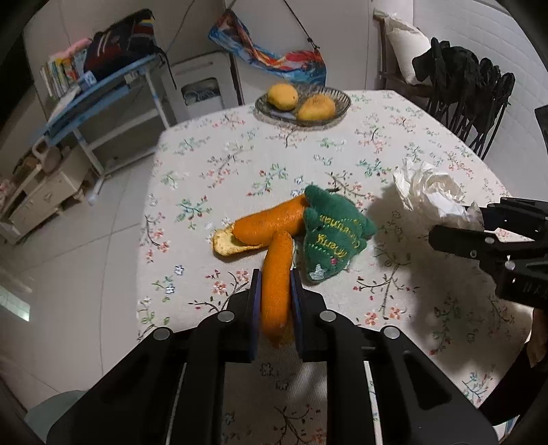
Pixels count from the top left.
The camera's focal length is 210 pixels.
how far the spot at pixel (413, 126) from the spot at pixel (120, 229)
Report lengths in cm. 108.9
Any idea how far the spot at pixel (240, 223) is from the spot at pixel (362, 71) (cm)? 138.6
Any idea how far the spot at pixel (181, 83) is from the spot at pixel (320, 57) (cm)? 74.3
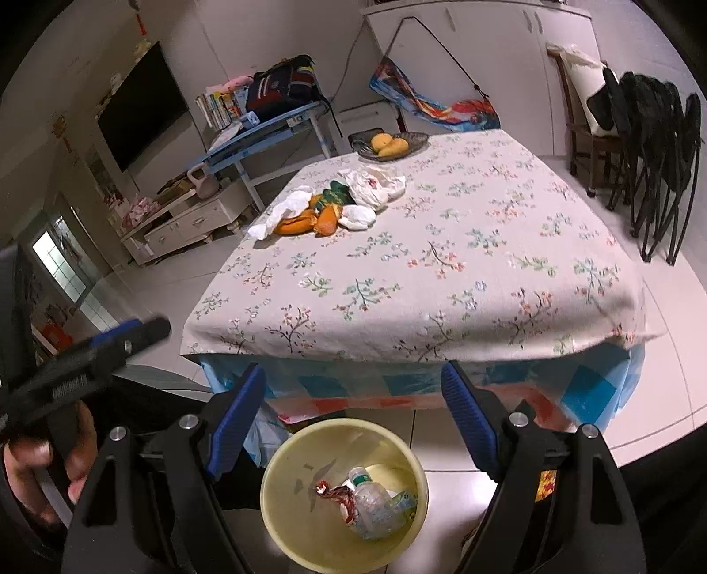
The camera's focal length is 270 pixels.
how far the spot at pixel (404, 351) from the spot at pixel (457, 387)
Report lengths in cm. 12.6
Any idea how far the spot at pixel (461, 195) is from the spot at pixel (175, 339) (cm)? 133.9
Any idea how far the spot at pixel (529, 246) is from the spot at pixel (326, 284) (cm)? 19.6
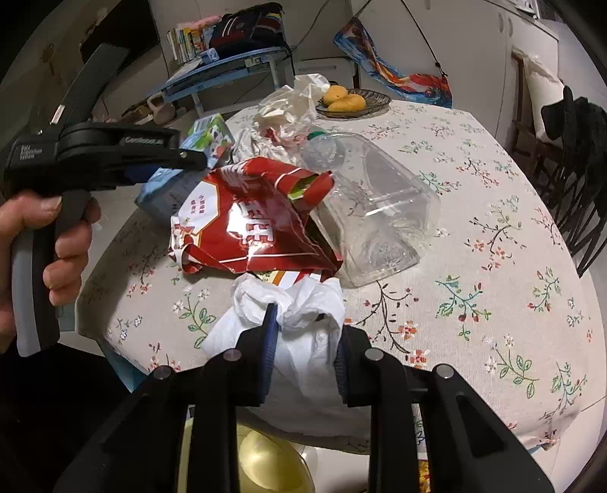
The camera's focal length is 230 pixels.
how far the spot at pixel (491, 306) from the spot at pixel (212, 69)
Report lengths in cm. 130.3
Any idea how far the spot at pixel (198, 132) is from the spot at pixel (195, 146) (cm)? 2.4
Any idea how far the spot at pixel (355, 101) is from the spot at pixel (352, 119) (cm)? 3.2
